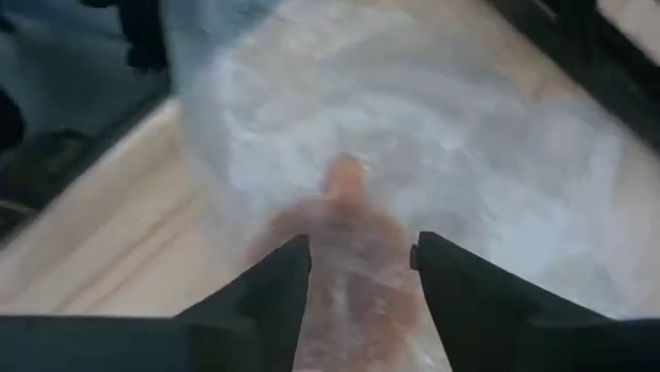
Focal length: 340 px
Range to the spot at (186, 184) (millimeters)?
It's about 245 millimeters away.
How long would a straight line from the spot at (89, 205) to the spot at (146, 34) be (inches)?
It's about 5 inches.
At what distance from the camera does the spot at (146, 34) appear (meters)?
Somewhere near 0.26 meters.
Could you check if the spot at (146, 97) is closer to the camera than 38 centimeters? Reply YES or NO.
YES.
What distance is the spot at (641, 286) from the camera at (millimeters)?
Looks like 325 millimeters.
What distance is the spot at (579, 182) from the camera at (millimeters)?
Depth: 336 millimeters.
